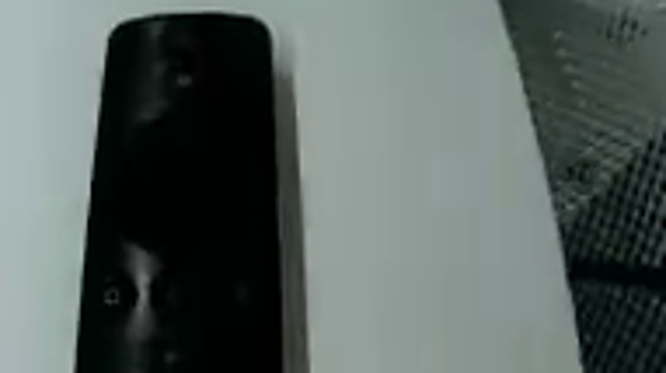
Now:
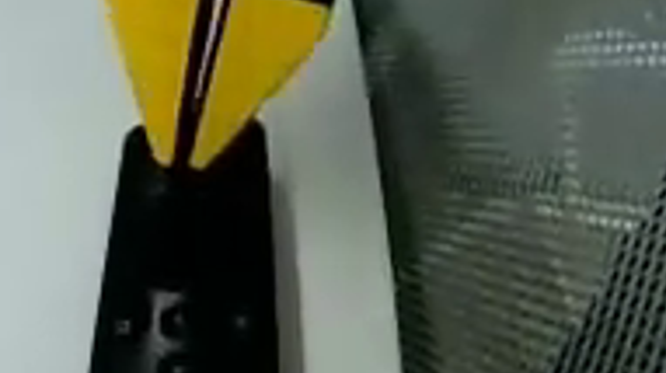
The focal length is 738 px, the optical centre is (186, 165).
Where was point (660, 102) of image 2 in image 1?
out of view
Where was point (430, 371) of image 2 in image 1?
hidden
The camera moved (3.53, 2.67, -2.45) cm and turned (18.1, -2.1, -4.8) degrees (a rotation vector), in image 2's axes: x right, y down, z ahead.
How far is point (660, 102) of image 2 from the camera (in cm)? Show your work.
Same point in image 1: out of view, so can't triangulate
Depth ≈ 17.0 cm
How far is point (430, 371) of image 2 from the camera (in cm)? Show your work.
Same point in image 1: hidden, so can't triangulate
Depth ≈ 19.0 cm
